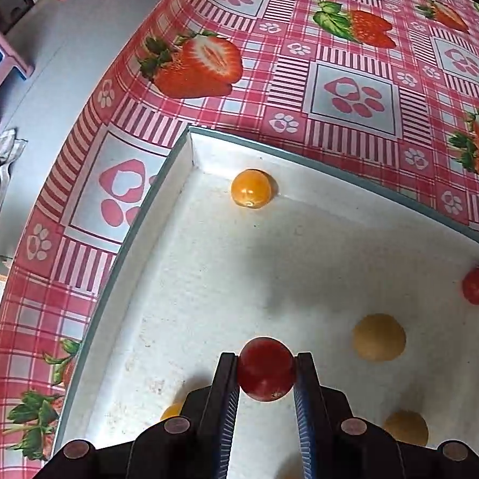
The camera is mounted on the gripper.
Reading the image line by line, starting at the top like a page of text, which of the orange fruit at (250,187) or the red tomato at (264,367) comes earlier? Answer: The orange fruit.
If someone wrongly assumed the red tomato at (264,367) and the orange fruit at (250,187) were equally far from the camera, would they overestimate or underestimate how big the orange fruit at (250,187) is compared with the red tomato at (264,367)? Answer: Underestimate.
